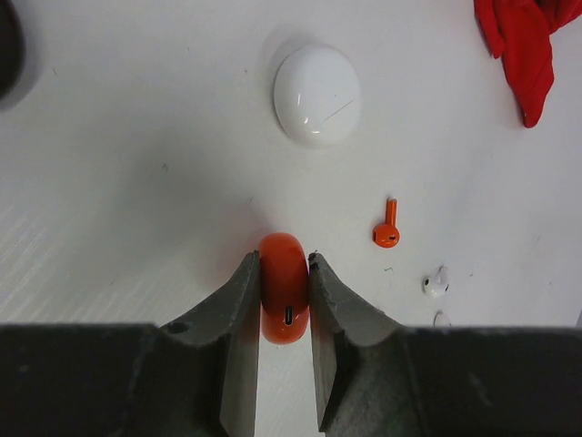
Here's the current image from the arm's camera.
Say the depth of point (333, 59). 6.6 inches
Does the white case at (317, 96) fall at a range of less than 4 inches from the camera? No
From the white case at (317, 96), how far is the orange earbud at (386, 228)? 4.0 inches
Along the viewing direction, how far away is the orange earbud at (386, 228)? 9.0 inches
What's the range from the camera to the orange case at (284, 305)? 5.3 inches
Between the white earbud at (436, 285) and point (143, 109), what's closest to the camera? Point (143, 109)
